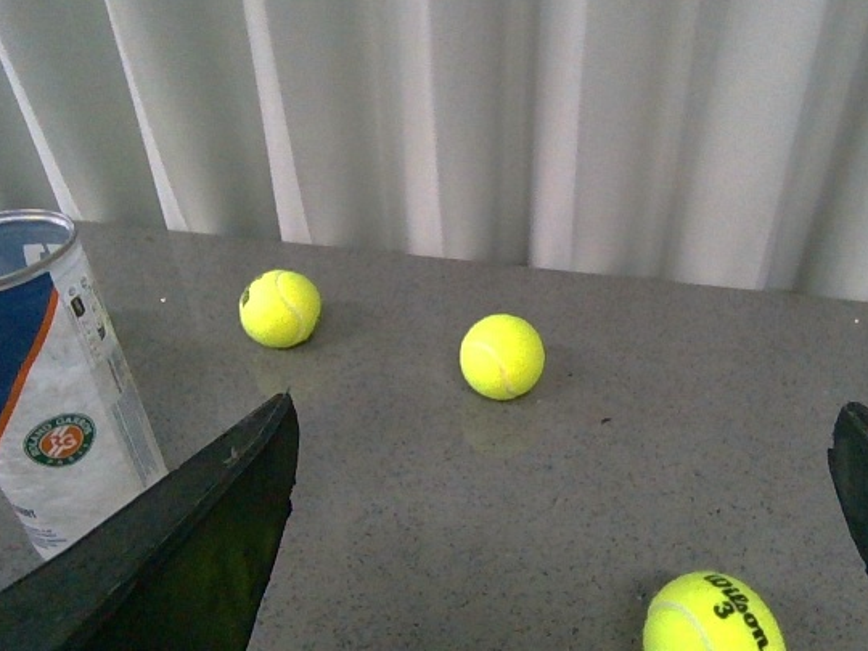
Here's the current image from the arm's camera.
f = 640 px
- to point at the tennis can located at (74,454) how must the gripper move in left right and up down
Report lengths in millimetres. Use a full sentence.
- To center the tennis can located at (74,454) on the tool axis, the gripper moves 222 mm to the left and 167 mm down.
- Does the TCP fall short of the tennis can located at (74,454) after 60 mm along its heading? Yes or no?
- Yes
